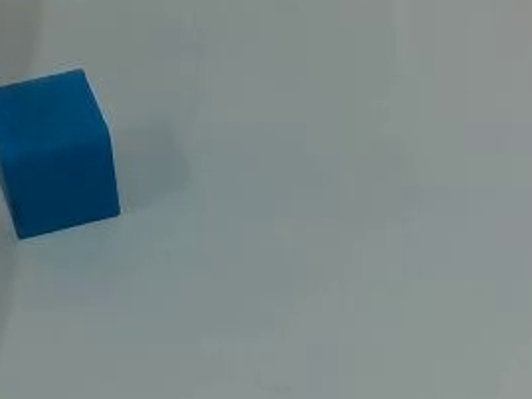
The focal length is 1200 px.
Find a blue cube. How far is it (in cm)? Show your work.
Position in the image: (46, 125)
Opposite edges: (34, 80), (71, 225)
Apparent size = sqrt((71 - 34)^2 + (225 - 80)^2) = 150 px
Physical size: about 6.7 cm
Depth = focal length * physical size / apparent size = 1200 * 6.7 / 150 = 53.6 cm
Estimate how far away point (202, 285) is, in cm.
52.5
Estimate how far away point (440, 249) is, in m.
0.534
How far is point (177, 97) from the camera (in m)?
0.610
